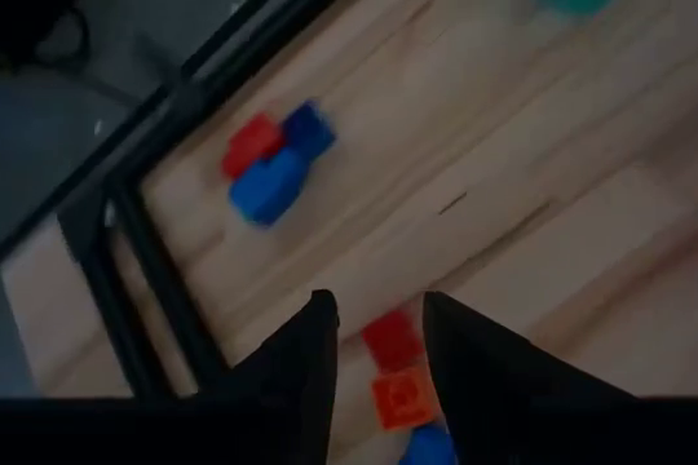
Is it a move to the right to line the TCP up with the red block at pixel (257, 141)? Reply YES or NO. NO.
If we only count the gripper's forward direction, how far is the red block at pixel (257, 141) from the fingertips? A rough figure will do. 0.22 metres.
